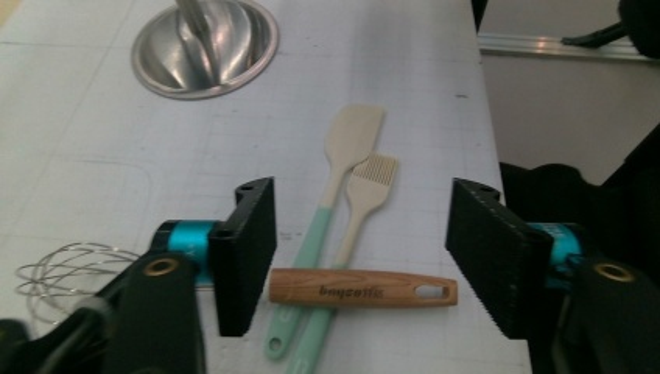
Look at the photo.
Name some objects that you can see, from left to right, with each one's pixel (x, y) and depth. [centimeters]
metal wire whisk: [53, 285], 23.8 cm
silver metal bowl: [168, 59], 33.0 cm
brown wooden handle: [318, 287], 20.8 cm
mint green pastry brush: [352, 136], 28.5 cm

